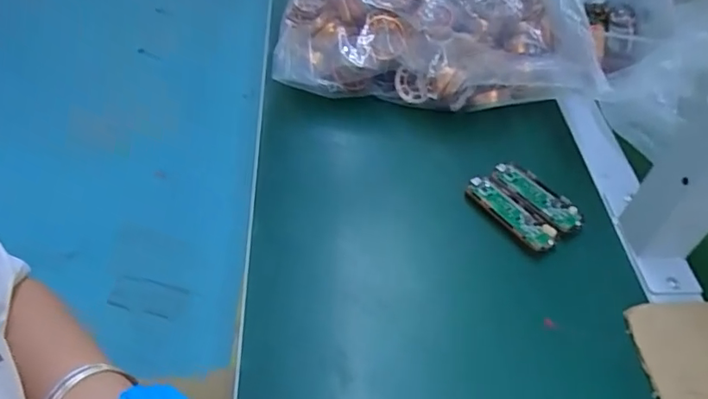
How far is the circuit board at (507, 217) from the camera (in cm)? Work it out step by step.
Edges: (469, 182), (552, 247)
Actual span ~ 8.6 cm
Apparent span = sqrt((552 - 469)**2 + (247 - 182)**2) = 105 px
Focal length ~ 530 px
Distance from the camera = focal length * actual span / apparent span = 530 * 8.6 / 105 = 43.4 cm
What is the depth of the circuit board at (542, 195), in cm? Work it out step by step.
Edges: (495, 165), (580, 227)
Actual span ~ 8.7 cm
Apparent span = sqrt((580 - 495)**2 + (227 - 165)**2) = 105 px
Distance from the camera = focal length * actual span / apparent span = 530 * 8.7 / 105 = 43.9 cm
